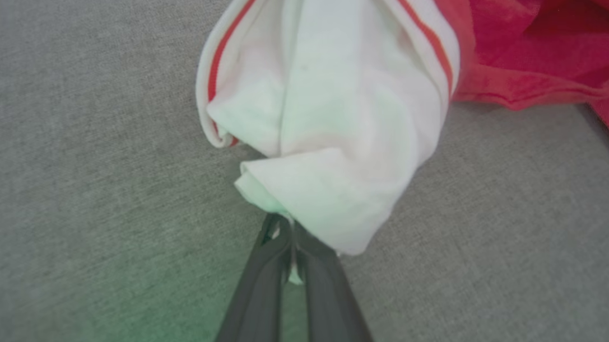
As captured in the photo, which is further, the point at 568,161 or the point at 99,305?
the point at 568,161

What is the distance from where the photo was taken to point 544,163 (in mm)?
146

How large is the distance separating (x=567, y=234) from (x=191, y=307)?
0.579 ft

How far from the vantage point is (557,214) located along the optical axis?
0.454 ft

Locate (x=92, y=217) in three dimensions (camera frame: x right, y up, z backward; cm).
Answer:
(-8.9, -2.0, -11.2)

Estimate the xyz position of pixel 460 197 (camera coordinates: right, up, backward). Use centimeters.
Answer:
(7.4, -1.3, -13.4)

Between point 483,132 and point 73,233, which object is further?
point 483,132

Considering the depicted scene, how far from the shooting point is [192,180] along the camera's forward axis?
0.121 metres

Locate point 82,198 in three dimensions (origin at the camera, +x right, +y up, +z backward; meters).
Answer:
(-0.095, -0.012, -0.113)

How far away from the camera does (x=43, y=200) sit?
0.110 m

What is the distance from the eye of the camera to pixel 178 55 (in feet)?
0.441

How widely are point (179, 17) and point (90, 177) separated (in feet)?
0.306

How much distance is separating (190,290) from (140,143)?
68 millimetres

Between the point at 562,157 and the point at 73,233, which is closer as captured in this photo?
the point at 73,233

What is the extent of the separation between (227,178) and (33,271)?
0.084 m

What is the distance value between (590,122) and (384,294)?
0.533 feet

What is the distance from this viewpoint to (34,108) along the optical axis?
11.9 centimetres

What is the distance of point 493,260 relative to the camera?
127 millimetres

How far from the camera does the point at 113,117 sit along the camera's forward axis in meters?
0.123

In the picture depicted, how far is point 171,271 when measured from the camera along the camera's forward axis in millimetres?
111

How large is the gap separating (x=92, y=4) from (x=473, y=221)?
0.740ft
